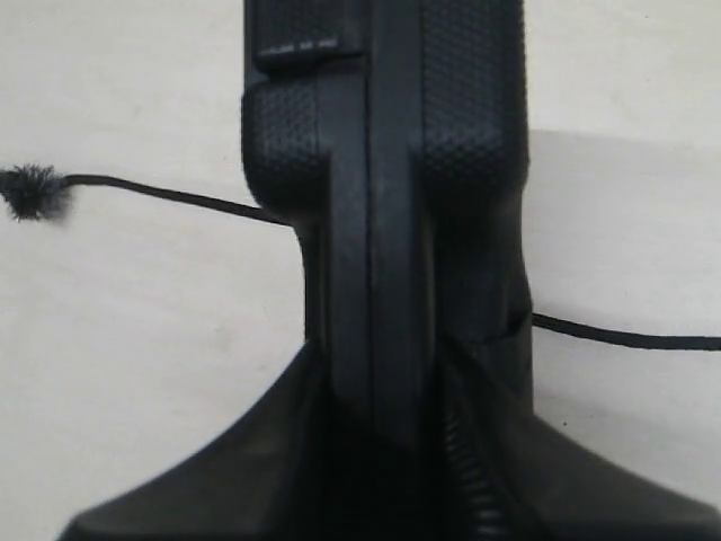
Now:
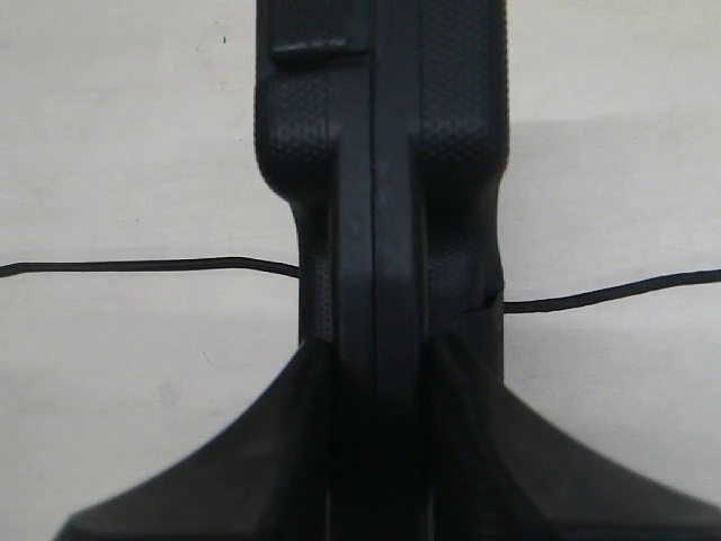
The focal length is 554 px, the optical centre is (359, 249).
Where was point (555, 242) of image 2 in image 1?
[660, 280]
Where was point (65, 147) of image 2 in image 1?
[169, 72]
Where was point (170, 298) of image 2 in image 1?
[240, 245]
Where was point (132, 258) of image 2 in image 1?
[211, 197]
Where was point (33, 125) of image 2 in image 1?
[142, 44]
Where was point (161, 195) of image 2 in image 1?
hidden
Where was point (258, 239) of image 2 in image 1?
hidden
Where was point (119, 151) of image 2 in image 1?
[219, 87]
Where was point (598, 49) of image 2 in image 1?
out of view
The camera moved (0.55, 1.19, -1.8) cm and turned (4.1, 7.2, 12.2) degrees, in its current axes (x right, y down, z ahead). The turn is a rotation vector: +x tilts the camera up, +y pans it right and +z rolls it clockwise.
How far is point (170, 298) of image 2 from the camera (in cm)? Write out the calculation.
Match in image 1: (240, 245)
Lens distortion: small
Corrected for the turn = (240, 245) rotated by (-4.1, -7.2, -12.2) degrees = (171, 319)
Shift in y = 319 - 298 = 21 px
Pixels from centre = 319 - 249 = 70 px
Depth = (focal length * move down - pixels from centre * move ahead) / shift = (554 * 1.19 - 70 * (-1.8)) / 21 = (659.26 - (-126)) / 21 = 785.26 / 21 = 37.4 cm
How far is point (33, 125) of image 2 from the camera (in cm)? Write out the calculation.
Match in image 1: (142, 44)
Lens distortion: small
Corrected for the turn = (142, 44) rotated by (-4.1, -7.2, -12.2) degrees = (26, 136)
Shift in y = 136 - 125 = 11 px
Pixels from centre = 136 - 249 = -113 px
Depth = (focal length * move down - pixels from centre * move ahead) / shift = (554 * 1.19 - (-113) * (-1.8)) / 11 = (659.26 - 203.4) / 11 = 455.86 / 11 = 41.4 cm
